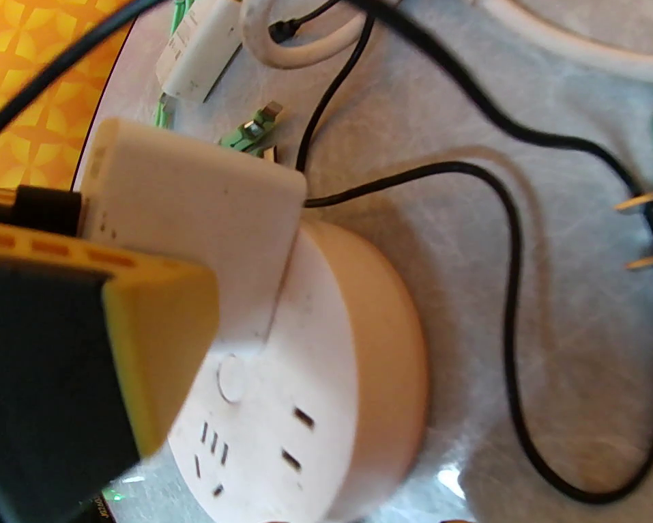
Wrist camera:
**nearer the camera? the spot at (311, 414) or the spot at (232, 79)**
the spot at (311, 414)

**What's the distance from my viewpoint to the spot at (630, 106) in cm?**
approximately 8.7 centimeters

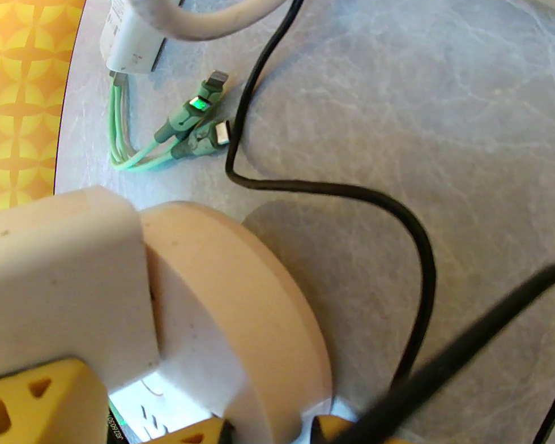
**nearer the camera? the spot at (115, 98) or the spot at (495, 421)**
the spot at (495, 421)

**What's the distance from my viewpoint to the spot at (495, 377) in cm?**
approximately 6.7 centimeters

